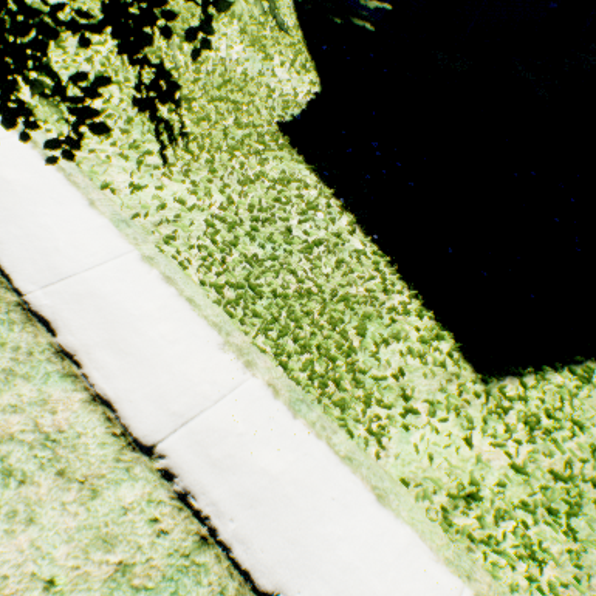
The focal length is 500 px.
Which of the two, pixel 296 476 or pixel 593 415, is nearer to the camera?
pixel 296 476

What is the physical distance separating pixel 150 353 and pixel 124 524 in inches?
53.3

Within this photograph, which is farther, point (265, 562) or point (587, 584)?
point (587, 584)

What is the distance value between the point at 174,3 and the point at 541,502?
10.2 meters

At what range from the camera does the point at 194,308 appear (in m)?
4.73

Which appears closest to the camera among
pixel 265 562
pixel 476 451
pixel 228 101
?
pixel 265 562

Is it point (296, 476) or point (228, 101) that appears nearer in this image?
point (296, 476)

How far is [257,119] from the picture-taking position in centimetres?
760

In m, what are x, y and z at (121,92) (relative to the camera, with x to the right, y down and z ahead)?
(-2.66, -3.11, 7.05)

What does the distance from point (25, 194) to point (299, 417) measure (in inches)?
141

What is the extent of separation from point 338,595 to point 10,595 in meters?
2.02

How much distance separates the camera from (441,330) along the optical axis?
5821 mm

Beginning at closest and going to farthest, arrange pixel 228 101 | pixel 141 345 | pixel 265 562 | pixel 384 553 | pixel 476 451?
pixel 265 562 → pixel 384 553 → pixel 141 345 → pixel 476 451 → pixel 228 101

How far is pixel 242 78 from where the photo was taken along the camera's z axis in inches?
331

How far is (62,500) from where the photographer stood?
329cm

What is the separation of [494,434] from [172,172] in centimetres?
468

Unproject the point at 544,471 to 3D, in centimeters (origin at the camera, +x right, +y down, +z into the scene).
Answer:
(231, 161, 500)

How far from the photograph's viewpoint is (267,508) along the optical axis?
3.75 metres

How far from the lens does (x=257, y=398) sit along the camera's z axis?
4.33 m

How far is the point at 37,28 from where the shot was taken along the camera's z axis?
150 cm

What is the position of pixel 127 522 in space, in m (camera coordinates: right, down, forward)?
(-1.13, 1.45, 3.35)

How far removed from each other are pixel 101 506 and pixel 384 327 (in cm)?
329

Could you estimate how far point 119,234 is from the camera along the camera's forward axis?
5.04 metres
